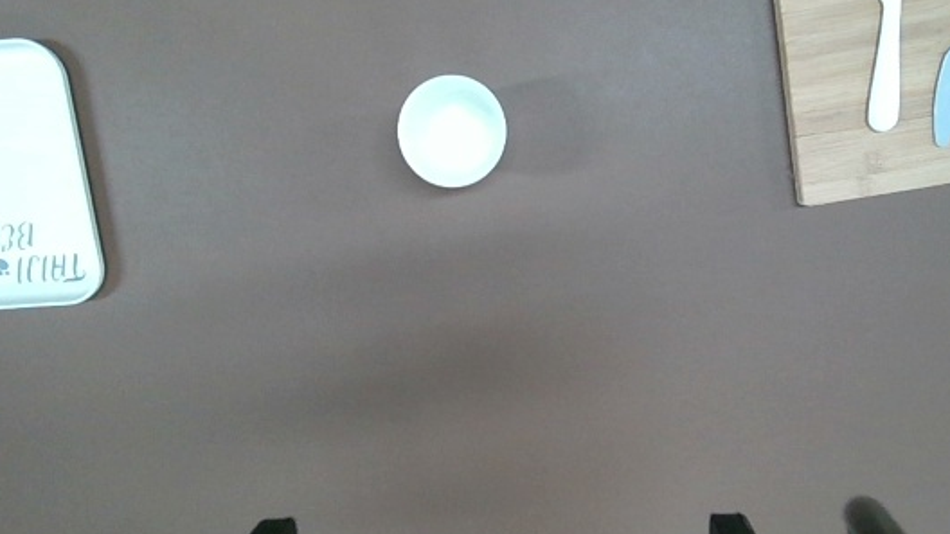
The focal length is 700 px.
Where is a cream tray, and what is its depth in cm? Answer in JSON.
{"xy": [22, 180], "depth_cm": 58.2}
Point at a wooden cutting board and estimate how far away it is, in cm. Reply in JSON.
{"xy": [941, 20], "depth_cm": 51.6}
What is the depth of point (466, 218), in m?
0.573
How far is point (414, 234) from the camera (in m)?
0.578
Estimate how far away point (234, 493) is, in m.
0.628
